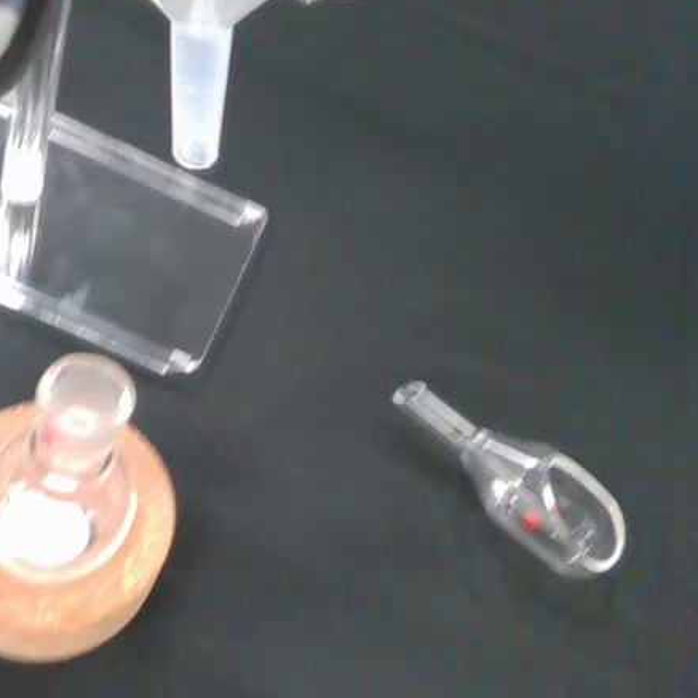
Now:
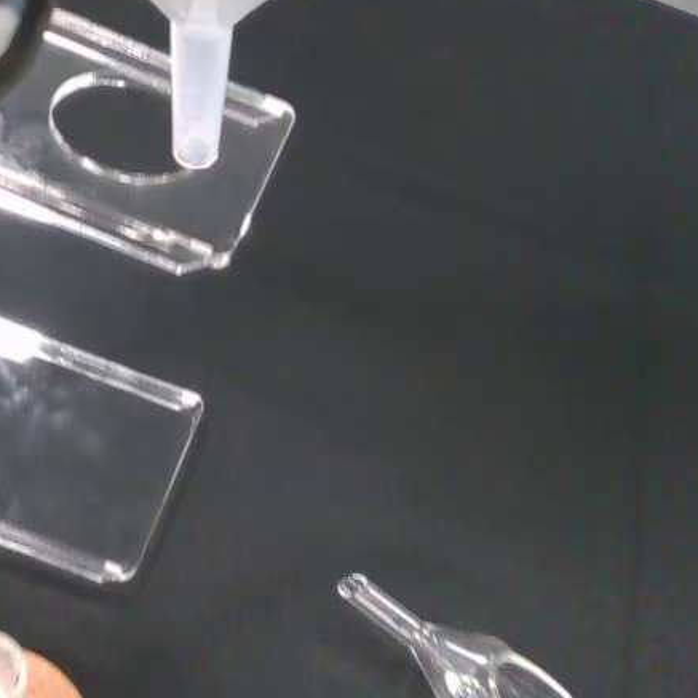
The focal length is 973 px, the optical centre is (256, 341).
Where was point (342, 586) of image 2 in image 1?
[397, 394]
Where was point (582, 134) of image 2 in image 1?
[637, 6]
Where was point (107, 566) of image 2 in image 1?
[173, 356]
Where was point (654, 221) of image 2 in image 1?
out of view
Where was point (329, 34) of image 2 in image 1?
out of view
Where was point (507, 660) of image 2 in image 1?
[556, 465]
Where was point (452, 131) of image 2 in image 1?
out of view
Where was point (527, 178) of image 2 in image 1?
[583, 41]
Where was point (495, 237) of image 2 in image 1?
[550, 93]
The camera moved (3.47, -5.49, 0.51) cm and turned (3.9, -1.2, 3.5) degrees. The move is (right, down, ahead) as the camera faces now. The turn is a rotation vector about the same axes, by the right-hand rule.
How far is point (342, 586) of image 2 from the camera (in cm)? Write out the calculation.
Match in image 1: (397, 394)
Lens distortion: small
Without the rotation = (397, 394) rotated by (-3.9, 1.2, -3.5) degrees = (424, 452)
Shift in y = 452 − 586 = -134 px
Pixels from centre = 452 − 341 = 111 px
Depth = (focal length × move down − pixels from centre × move ahead) / shift = (973 × (-5.49) − 111 × 0.51) / (-134) = (-5341.77 − 56.61) / (-134) = -5398.38 / (-134) = 40.3 cm
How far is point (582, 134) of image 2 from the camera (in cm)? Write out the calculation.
Match in image 1: (637, 6)
Lens distortion: small
Without the rotation = (637, 6) rotated by (-3.9, 1.2, -3.5) degrees = (633, 53)
Shift in y = 53 − 134 = -81 px
Pixels from centre = 53 − 341 = -288 px
Depth = (focal length × move down − pixels from centre × move ahead) / shift = (973 × (-5.49) − (-288) × 0.51) / (-81) = (-5341.77 − (-146.88)) / (-81) = -5194.89 / (-81) = 64.1 cm
